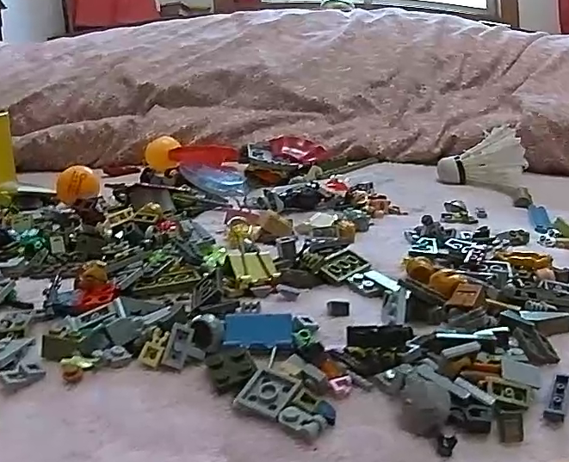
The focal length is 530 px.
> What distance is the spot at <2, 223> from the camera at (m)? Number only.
0.36
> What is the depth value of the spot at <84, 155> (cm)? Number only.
60
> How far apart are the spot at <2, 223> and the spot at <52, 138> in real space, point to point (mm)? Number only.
283
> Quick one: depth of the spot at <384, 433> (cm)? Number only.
15
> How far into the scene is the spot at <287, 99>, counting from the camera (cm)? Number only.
61
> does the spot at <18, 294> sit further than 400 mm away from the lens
no
